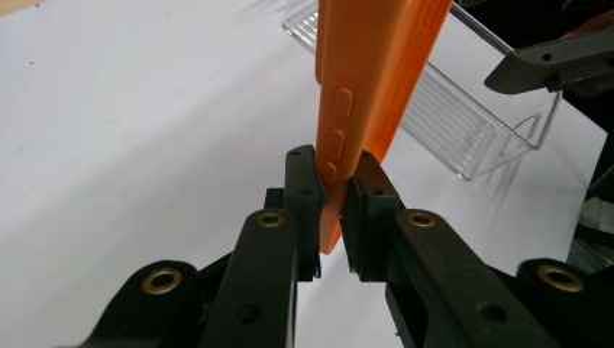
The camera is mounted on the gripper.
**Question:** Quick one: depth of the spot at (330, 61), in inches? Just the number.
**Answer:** 2.6

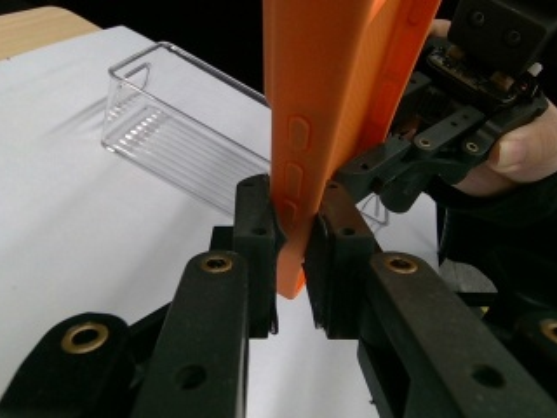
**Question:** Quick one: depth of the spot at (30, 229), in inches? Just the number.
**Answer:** 10.0

